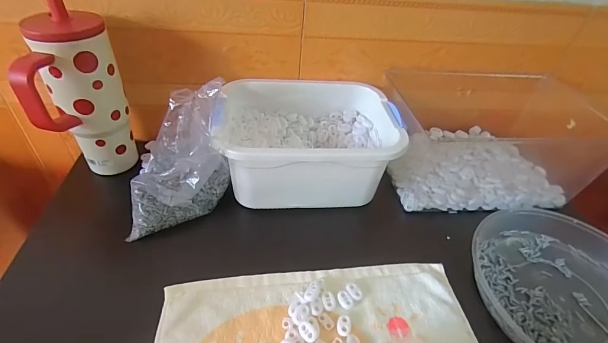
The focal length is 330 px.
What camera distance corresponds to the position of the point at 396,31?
0.502m

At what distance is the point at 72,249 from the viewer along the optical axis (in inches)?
17.70

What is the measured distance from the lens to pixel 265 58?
20.06 inches

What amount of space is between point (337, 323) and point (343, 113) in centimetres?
33.1

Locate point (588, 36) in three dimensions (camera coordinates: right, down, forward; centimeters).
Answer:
(79.8, -37.8, 92.0)

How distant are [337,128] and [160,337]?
375mm

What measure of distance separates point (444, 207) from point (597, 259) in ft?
0.675

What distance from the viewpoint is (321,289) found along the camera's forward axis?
0.381 metres

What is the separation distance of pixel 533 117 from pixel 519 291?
1.117 feet

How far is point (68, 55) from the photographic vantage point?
1.242 ft

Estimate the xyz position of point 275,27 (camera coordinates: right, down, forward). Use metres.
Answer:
(-0.041, -0.210, 0.481)

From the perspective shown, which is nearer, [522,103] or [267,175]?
[267,175]

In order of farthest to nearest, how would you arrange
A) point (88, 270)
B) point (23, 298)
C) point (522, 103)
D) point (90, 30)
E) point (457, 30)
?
point (522, 103) > point (457, 30) > point (88, 270) > point (90, 30) > point (23, 298)

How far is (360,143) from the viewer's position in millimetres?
506

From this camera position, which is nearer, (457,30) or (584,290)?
(584,290)

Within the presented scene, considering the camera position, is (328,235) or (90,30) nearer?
(90,30)

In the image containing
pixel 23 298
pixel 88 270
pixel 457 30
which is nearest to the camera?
pixel 23 298

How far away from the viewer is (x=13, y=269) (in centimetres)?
36.8

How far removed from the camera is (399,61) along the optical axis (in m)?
0.533

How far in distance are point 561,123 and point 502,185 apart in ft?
0.526

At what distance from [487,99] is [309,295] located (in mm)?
526

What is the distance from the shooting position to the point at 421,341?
13.81 inches

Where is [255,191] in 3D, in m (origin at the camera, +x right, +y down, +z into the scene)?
(-0.064, 0.026, 0.439)
